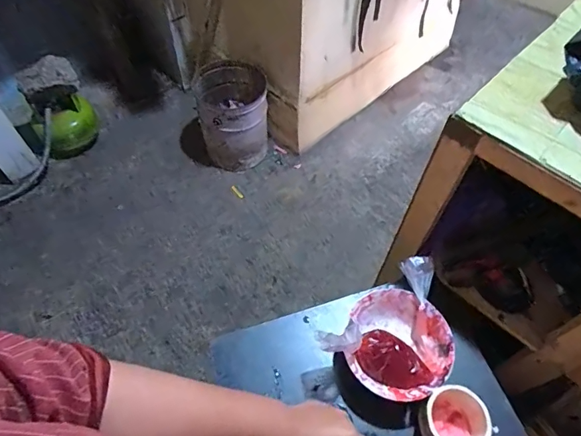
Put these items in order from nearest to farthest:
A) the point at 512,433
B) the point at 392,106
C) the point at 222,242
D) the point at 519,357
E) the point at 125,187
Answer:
the point at 512,433 → the point at 519,357 → the point at 222,242 → the point at 125,187 → the point at 392,106

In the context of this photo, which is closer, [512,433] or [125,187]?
[512,433]

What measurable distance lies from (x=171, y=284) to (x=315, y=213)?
63.2cm

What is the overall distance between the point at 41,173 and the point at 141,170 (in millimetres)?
422

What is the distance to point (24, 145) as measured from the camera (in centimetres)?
179.1

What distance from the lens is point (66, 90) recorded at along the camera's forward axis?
174.7cm

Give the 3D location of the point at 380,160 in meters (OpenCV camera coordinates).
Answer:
(0.400, -0.260, 1.879)

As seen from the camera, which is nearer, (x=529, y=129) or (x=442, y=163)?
(x=529, y=129)

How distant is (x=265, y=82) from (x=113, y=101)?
1.059 m

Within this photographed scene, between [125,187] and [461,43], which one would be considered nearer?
[125,187]

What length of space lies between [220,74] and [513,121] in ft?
4.793

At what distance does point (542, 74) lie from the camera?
0.579m

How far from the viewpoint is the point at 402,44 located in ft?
6.661

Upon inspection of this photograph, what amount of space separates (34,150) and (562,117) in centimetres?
199.1

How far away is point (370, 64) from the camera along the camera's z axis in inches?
75.47

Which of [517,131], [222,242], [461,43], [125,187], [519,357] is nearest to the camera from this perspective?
[517,131]

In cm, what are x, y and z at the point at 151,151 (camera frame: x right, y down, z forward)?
(-62.8, -30.5, 189.5)

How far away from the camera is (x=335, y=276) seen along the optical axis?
1559mm

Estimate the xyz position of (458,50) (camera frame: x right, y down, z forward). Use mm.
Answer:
(957, -954, 2363)

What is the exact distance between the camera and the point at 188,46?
1974 millimetres

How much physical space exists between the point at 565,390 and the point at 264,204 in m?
1.219

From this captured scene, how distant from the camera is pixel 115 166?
1.875m

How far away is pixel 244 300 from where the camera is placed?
1.523 meters
